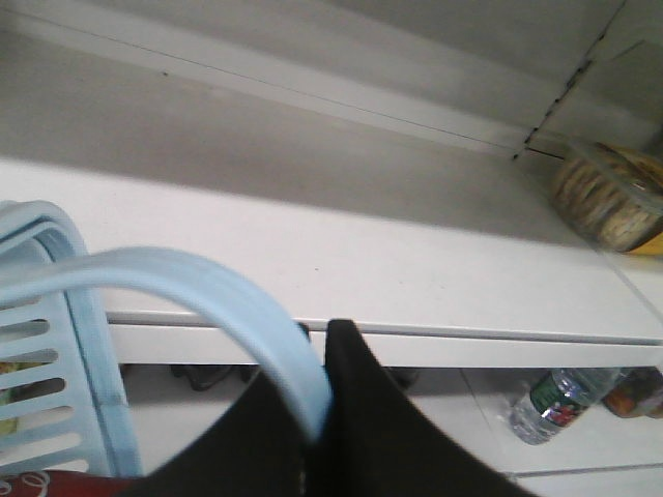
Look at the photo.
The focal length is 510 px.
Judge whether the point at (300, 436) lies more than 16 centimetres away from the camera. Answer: no
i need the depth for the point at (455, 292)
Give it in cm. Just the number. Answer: 46.8
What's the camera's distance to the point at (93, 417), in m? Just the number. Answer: 0.250
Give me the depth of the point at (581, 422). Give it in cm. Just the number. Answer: 77.3
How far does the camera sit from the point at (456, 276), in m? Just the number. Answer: 0.487
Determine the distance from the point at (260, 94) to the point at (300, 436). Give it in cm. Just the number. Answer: 57.5
